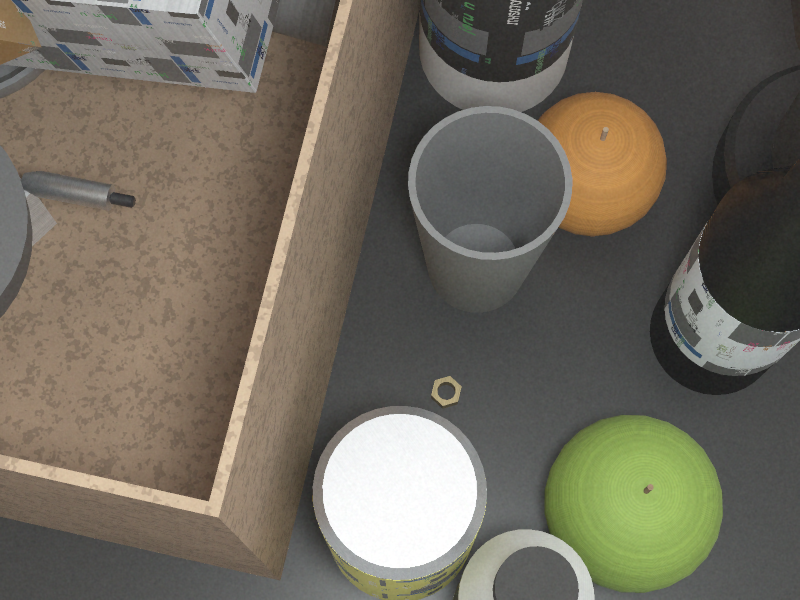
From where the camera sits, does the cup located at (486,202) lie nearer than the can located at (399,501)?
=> no
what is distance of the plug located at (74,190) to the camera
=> 62.3 cm
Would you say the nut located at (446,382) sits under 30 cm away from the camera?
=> no
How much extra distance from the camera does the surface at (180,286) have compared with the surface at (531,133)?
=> 9.1 cm
